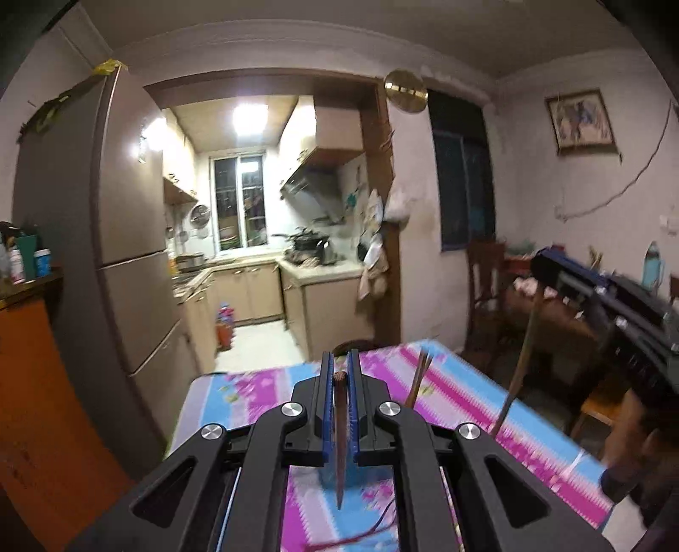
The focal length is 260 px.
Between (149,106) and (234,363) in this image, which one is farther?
(234,363)

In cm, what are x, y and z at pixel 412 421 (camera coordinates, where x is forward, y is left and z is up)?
(6.9, -2.2, -3.9)

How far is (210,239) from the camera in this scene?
3136 millimetres

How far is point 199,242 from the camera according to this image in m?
3.08

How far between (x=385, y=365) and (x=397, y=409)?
685mm

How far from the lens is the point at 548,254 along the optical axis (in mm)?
121

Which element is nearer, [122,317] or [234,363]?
[122,317]

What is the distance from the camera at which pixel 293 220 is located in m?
3.46

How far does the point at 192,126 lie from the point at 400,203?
7.370 ft

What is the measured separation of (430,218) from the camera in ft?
5.46

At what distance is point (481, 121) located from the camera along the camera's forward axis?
5.963ft

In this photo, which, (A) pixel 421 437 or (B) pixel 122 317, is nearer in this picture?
(A) pixel 421 437

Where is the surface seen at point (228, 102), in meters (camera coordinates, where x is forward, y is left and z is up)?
(1.718, 0.963, 1.645)

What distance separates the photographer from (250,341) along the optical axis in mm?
2650

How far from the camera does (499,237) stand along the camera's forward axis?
208.9 centimetres

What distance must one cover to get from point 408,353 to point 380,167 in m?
1.27

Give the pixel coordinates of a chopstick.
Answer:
(340, 429)

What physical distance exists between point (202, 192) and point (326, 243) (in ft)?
6.92
